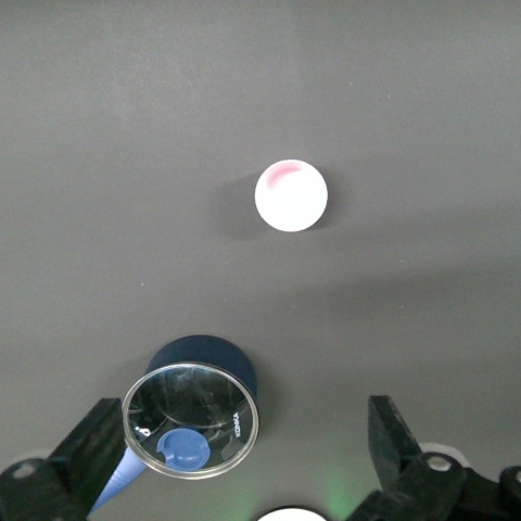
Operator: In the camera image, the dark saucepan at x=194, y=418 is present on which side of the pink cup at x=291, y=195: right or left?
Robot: left
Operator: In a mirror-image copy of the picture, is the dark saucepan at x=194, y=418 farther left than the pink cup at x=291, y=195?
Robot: no
